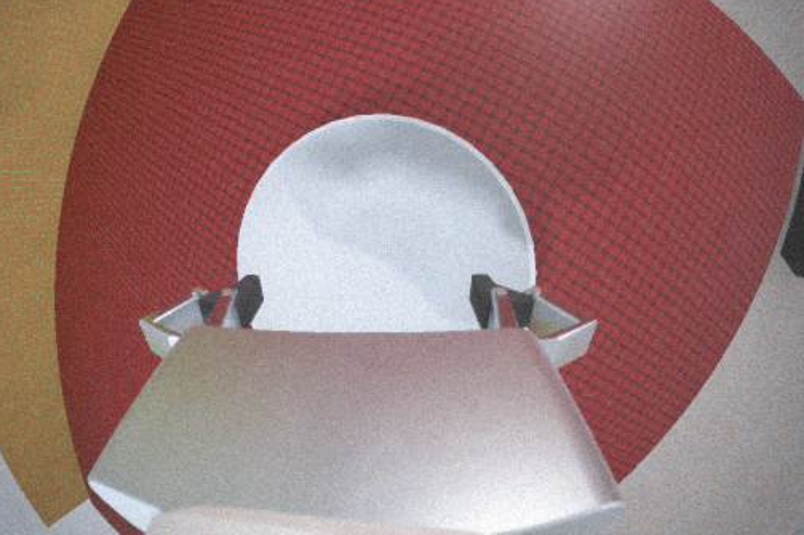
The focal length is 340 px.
**3.9 cm forward along the gripper axis — would that still leave it short of the bowl located at column 381, row 230? Yes or no?**
yes

**Is the surface at column 344, row 302 beyond where the jaws end up after a 4.4 cm advance along their pointing direction? Yes or no?**
yes

**Which is nearer to the fingertips of the gripper, the surface at column 275, row 35 or the surface at column 432, row 275?**
the surface at column 432, row 275

**What side-to-side motion aligns the claw with the bowl located at column 381, row 230?**
0.6 cm right

**What's the horizontal offset of the surface at column 344, row 302 from the tool tip in this view?**
2.0 cm left

